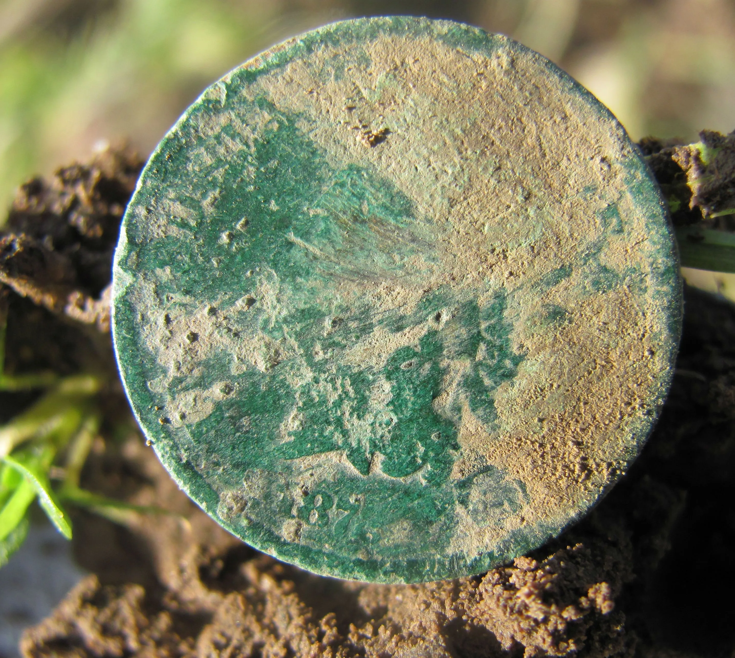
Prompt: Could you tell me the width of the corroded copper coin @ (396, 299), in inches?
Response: 0.7 in

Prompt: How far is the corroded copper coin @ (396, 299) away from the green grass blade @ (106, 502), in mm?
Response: 15 mm

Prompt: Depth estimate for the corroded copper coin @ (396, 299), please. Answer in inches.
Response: 1.0 in

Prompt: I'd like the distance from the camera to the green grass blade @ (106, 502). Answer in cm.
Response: 3.2 cm

